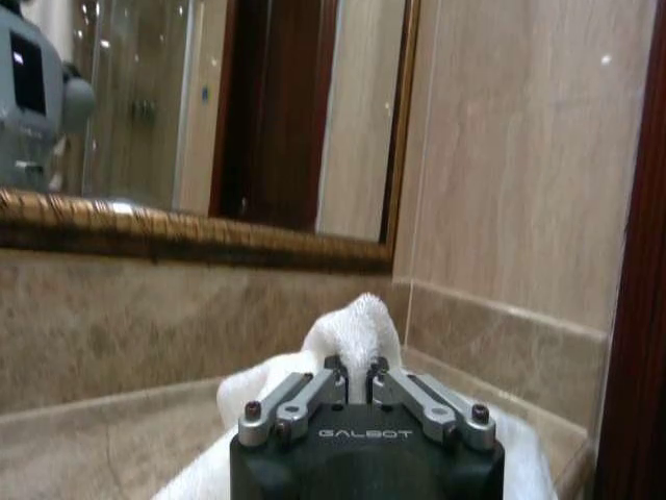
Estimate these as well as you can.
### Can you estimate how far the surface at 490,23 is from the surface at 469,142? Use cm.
roughly 18.1 cm

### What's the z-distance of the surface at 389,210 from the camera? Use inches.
roughly 26.8 in

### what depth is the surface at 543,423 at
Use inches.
roughly 20.7 in

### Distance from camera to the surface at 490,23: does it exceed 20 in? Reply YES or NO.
YES

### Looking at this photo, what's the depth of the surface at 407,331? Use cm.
roughly 75.2 cm

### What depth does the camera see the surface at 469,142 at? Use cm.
roughly 70.3 cm

